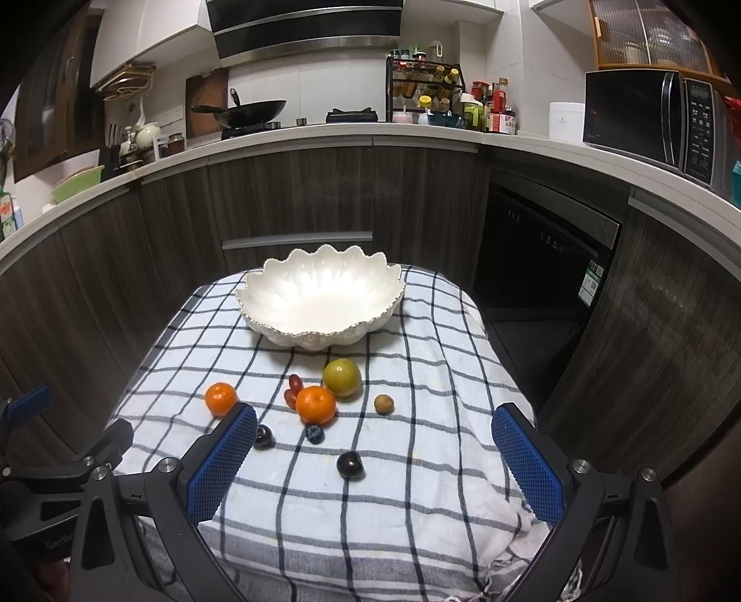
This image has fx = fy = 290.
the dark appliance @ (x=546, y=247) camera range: 56 centimeters
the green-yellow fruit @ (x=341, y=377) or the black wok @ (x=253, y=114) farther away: the black wok
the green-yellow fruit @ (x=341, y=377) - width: 5 centimeters
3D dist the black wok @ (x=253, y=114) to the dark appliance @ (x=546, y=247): 112 centimeters
